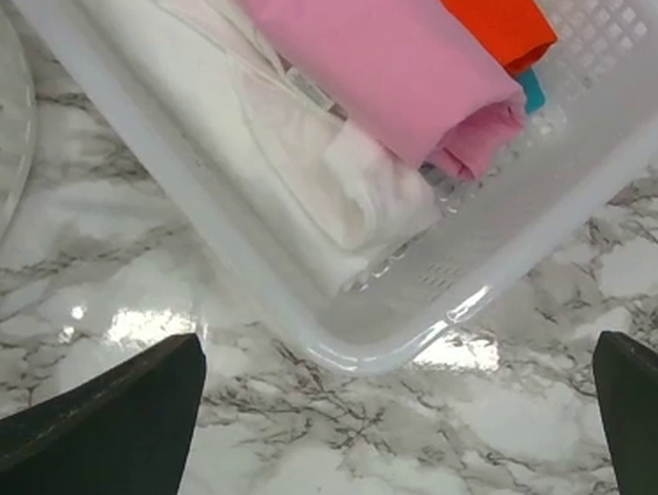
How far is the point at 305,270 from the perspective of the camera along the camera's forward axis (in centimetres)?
37.9

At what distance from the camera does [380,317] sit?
36.1cm

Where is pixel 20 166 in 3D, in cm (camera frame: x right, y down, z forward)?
(-17.5, -4.6, 42.1)

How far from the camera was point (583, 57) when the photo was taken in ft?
1.311

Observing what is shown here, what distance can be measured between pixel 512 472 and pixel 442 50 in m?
0.250

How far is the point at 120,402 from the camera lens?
0.377ft

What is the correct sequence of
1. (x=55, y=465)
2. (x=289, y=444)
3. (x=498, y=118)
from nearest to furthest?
(x=55, y=465)
(x=498, y=118)
(x=289, y=444)

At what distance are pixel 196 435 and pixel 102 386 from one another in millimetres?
305

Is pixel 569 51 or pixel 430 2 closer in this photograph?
pixel 430 2

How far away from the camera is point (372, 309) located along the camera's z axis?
0.388 metres

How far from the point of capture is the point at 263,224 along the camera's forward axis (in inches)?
15.33

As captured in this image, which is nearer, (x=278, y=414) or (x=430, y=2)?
(x=430, y=2)

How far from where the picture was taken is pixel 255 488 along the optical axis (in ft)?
1.326

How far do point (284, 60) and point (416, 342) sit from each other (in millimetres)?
172

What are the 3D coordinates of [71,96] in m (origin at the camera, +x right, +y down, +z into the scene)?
(-0.155, -0.092, 0.446)

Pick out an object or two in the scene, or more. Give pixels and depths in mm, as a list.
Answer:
- rectangular white plastic basket [613,97]: 383 mm

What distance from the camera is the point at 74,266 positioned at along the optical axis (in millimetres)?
427

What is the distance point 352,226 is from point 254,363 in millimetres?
118
